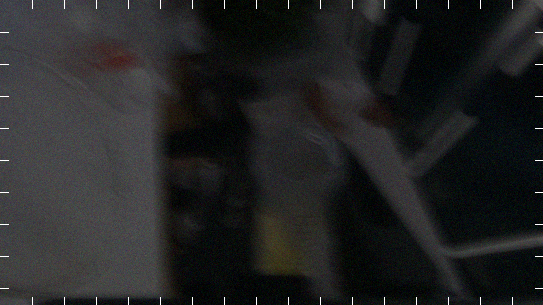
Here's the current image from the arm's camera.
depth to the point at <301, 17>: 8.8 feet
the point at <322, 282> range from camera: 9.2 feet
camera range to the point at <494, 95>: 10.3 feet
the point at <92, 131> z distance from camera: 0.9 feet
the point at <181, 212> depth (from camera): 6.2 feet
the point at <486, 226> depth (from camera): 12.1 feet
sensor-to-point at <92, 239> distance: 0.8 feet
